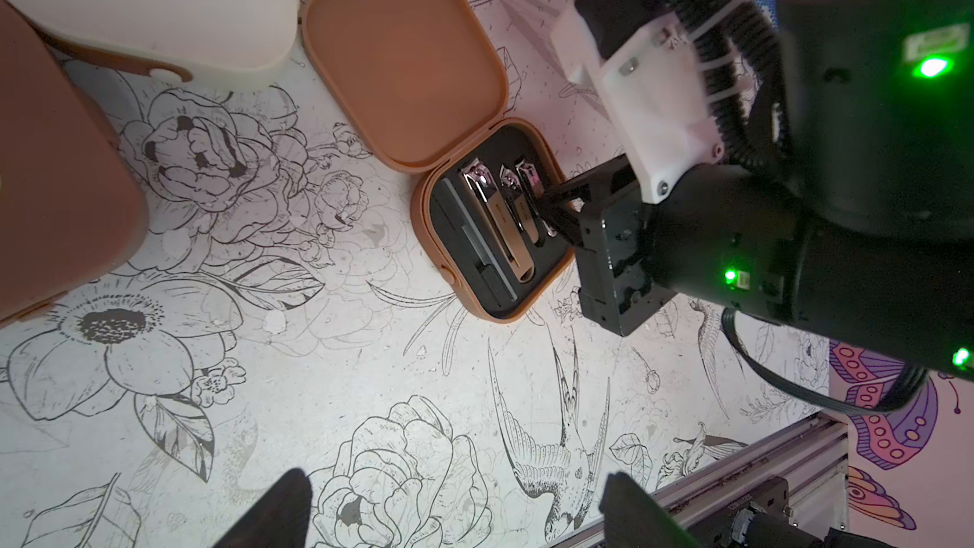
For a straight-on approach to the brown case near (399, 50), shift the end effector 4cm to the left and 9cm up.
